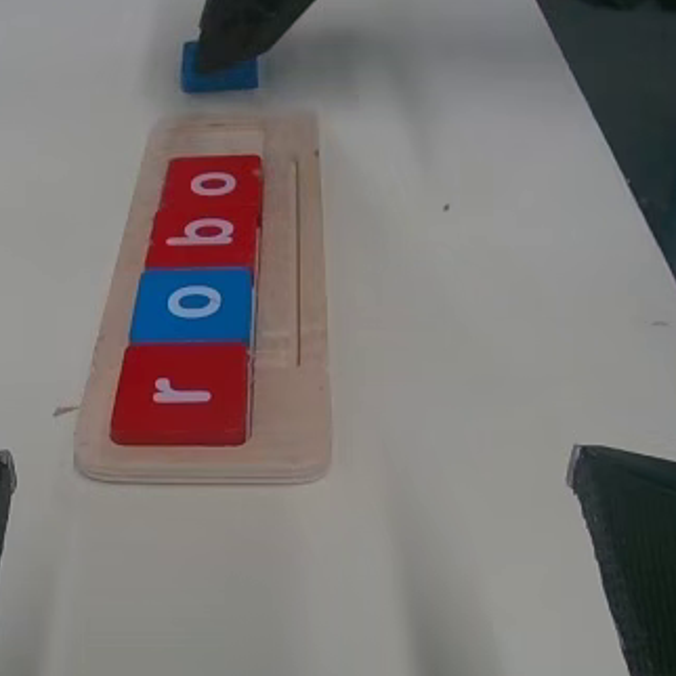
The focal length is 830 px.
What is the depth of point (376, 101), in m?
0.310
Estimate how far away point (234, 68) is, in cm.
31.4
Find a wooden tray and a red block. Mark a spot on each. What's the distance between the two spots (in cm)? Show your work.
Wooden tray: pixel (288, 450), depth ≈ 18.9 cm
Red block: pixel (185, 395), depth ≈ 19.6 cm
Difference in the image plane ≈ 2.7 cm
Depth difference = 19.6 − 18.9 = 0.7 cm
Total distance = √(difference in the image plane² + depth difference²) = √(2.7² + 0.7²) = 2.8 cm
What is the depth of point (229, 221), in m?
0.247
